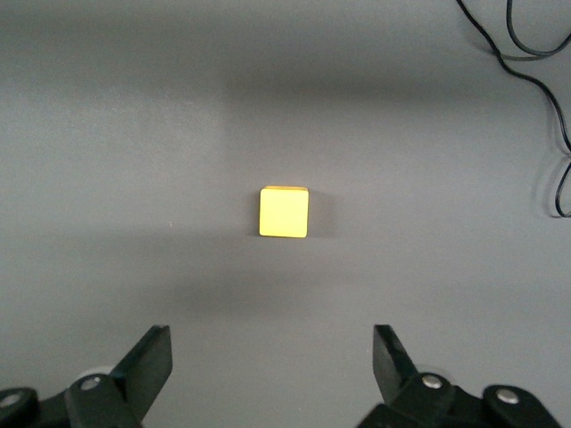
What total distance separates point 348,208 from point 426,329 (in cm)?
18.2

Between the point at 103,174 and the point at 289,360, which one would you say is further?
the point at 289,360

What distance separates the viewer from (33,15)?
39.1 centimetres

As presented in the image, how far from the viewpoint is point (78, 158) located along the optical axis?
41.2 cm

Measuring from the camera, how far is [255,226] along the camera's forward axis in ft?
1.368

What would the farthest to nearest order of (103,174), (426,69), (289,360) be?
(289,360), (103,174), (426,69)

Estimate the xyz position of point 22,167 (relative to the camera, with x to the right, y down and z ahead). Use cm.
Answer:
(-32.3, -5.9, 41.6)

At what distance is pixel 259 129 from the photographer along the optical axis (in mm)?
400

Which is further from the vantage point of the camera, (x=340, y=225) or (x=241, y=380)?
(x=241, y=380)

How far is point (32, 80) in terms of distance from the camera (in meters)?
0.401

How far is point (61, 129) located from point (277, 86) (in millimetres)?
262

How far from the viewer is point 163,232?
422 millimetres

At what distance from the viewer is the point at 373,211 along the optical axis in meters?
0.410

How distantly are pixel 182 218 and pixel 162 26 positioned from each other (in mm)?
220

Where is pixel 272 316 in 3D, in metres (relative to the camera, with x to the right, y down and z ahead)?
(-0.019, 0.128, 0.433)

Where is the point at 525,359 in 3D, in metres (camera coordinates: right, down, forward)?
(0.298, 0.182, 0.430)

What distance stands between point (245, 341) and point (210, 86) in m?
0.315

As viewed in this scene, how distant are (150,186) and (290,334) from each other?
25.1 cm

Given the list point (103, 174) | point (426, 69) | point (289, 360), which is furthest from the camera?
point (289, 360)

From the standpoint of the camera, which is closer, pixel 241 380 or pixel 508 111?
pixel 508 111

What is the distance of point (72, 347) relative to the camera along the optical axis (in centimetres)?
44.8

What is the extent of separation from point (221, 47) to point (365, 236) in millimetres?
274

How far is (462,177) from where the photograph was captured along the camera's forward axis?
0.401 metres
